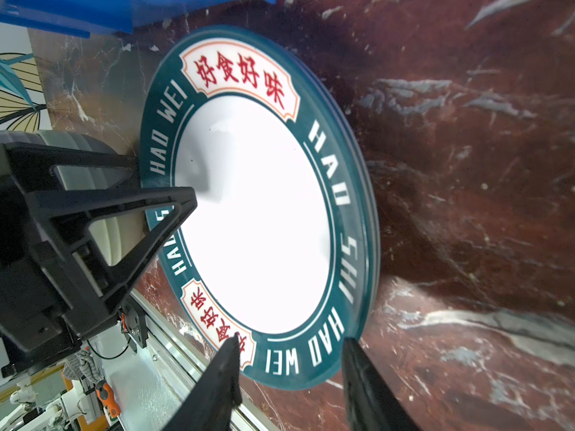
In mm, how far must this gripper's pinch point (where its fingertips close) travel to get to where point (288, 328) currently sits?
65

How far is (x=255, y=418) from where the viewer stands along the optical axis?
0.241 m

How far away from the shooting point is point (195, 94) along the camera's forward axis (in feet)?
0.501

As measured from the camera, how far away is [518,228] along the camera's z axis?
0.286ft

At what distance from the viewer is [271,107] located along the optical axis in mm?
122

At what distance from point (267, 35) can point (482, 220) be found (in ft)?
0.438

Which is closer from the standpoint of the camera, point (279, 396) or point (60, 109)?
point (279, 396)

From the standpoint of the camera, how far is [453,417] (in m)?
0.119

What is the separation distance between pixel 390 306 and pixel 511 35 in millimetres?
111

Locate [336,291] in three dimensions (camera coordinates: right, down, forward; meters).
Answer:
(0.025, 0.036, 0.125)

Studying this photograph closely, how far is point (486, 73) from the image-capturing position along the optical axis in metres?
0.082

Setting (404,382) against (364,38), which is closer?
(364,38)

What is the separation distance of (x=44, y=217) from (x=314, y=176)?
0.115m

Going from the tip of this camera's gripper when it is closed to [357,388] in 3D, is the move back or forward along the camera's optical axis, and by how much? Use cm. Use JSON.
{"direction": "back", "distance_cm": 2.0}

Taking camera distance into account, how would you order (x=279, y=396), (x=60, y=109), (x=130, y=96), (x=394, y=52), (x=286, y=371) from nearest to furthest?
(x=394, y=52) → (x=286, y=371) → (x=279, y=396) → (x=130, y=96) → (x=60, y=109)

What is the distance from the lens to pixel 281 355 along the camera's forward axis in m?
0.158

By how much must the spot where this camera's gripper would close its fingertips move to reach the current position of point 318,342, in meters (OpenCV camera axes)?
(0.018, 0.017, 0.040)

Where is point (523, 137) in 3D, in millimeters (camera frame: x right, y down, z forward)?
(79, -25, 81)

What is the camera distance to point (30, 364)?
0.336m

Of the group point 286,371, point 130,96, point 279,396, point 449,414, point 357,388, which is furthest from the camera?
point 130,96

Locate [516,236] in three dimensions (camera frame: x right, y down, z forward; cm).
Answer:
(8.4, 0.7, 8.8)

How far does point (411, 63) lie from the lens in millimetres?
95

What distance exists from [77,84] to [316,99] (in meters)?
0.417

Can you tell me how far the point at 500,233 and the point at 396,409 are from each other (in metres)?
0.072

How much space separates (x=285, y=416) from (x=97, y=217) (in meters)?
0.205

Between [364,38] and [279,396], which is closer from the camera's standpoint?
[364,38]

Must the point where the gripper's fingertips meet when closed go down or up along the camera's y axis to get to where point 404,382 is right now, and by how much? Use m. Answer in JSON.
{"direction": "down", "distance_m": 0.035}
